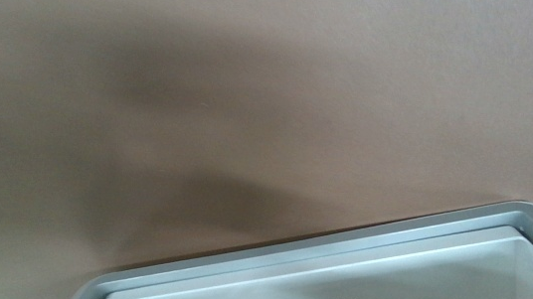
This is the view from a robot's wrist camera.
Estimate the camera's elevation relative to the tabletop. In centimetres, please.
20.4
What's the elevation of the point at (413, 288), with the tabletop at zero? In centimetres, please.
2.7
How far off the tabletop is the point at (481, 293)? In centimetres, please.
2.8
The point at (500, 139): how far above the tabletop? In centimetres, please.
0.0
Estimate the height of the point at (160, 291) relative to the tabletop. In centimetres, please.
2.3
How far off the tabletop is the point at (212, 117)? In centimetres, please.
0.0
